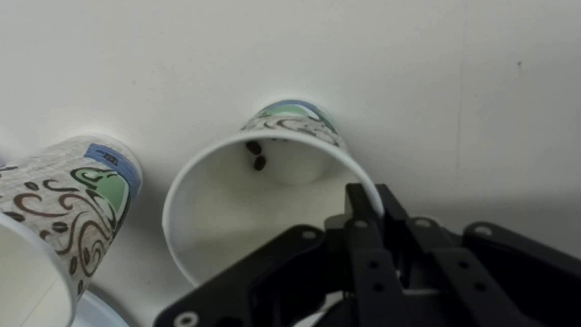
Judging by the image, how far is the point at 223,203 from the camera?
19.7cm

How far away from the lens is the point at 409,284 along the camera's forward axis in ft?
0.408

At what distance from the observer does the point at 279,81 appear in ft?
0.772

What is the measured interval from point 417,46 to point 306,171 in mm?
102

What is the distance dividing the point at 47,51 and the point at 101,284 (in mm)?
190

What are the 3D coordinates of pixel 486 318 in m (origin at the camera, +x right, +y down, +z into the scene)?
(0.040, 0.032, 0.074)

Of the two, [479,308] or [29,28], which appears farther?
[29,28]

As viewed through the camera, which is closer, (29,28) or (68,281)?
(68,281)

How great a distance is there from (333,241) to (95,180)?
0.155m

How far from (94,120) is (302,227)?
0.196 m

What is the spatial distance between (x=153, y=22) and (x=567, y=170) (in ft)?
0.950

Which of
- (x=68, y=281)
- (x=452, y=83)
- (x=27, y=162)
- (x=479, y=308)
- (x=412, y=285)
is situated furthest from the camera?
(x=452, y=83)

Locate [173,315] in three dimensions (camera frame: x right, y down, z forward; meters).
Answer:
(-0.027, 0.035, 0.087)

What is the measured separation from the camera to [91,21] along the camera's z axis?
0.742ft

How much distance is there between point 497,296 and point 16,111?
0.963ft

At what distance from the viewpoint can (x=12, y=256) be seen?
0.218 meters

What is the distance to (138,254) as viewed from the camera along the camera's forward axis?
303 mm

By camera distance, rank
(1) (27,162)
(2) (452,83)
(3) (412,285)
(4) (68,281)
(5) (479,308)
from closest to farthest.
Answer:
(5) (479,308)
(3) (412,285)
(4) (68,281)
(1) (27,162)
(2) (452,83)

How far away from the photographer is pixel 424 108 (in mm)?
238

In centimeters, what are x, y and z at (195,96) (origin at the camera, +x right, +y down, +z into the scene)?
(-6.2, -4.3, 24.3)

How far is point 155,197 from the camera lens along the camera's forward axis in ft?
0.913

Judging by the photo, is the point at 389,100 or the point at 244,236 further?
the point at 389,100

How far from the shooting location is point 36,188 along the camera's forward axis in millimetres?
182
